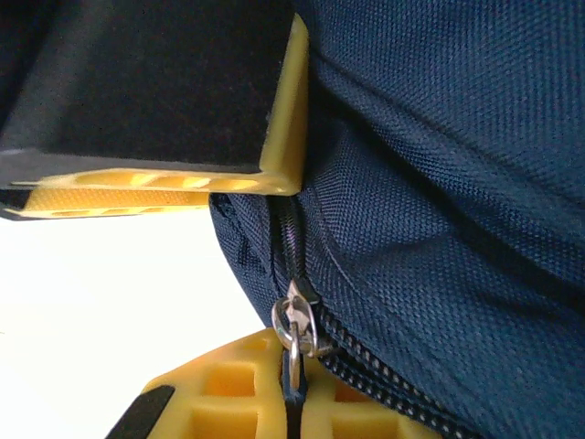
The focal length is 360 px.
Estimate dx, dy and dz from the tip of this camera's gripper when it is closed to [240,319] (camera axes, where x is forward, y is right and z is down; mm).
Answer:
(42, -20, 4)

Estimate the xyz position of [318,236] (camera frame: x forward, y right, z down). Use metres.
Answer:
(0.077, 0.006, 0.004)

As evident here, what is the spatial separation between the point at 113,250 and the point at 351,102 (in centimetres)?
15.0

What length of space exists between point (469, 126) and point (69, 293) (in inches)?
7.77

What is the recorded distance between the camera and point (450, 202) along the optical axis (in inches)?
2.71

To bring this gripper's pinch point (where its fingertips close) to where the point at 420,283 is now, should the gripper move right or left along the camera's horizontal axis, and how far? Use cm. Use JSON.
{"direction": "right", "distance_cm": 2.1}

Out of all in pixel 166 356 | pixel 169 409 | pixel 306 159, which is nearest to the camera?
pixel 169 409

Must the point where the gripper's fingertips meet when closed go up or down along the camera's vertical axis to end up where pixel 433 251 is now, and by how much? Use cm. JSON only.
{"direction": "up", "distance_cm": 2.8}

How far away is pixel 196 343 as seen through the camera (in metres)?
0.142

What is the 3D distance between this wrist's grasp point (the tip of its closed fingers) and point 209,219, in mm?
79

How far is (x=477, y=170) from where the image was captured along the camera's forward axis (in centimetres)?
6.2

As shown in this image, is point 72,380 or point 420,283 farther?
point 72,380

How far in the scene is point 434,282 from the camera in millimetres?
62

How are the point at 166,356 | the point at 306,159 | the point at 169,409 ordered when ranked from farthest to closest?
the point at 166,356
the point at 306,159
the point at 169,409

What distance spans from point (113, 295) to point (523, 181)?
170mm

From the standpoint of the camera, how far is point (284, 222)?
3.30 inches

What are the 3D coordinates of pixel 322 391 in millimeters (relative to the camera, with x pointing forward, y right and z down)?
(63, 6, 30)

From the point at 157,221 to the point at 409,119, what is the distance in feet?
0.437

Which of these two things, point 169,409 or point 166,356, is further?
point 166,356

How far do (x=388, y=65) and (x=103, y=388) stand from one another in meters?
0.169

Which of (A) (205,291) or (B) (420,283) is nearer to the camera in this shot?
(B) (420,283)

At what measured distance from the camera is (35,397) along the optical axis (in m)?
0.173

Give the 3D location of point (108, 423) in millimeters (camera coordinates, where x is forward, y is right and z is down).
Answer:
(149, -77, 86)

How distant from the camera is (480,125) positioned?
0.062 m

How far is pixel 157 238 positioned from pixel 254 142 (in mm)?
119

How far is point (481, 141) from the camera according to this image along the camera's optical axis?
0.202ft

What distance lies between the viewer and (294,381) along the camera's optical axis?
65 mm
